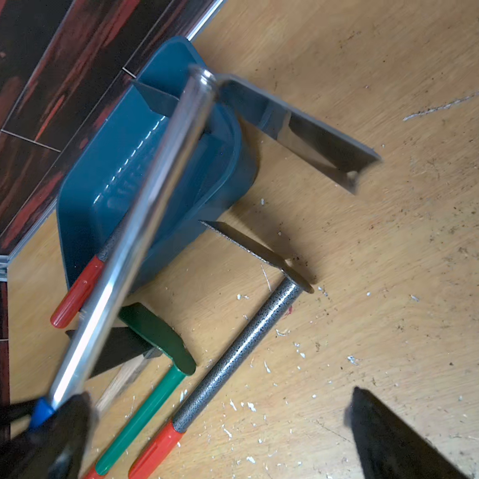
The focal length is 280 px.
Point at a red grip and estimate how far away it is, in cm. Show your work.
Pixel: (67, 309)
Opposite edges: (55, 327), (101, 261)
Size in pixels = sqrt((101 - 55)^2 + (327 - 261)^2) = 80 px
Actual size: about 11.0 cm
Depth = focal length * actual size / size in pixels = 280 * 11.0 / 80 = 38.5 cm
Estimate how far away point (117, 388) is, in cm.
41.5
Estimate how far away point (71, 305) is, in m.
0.395
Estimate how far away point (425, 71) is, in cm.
26.0
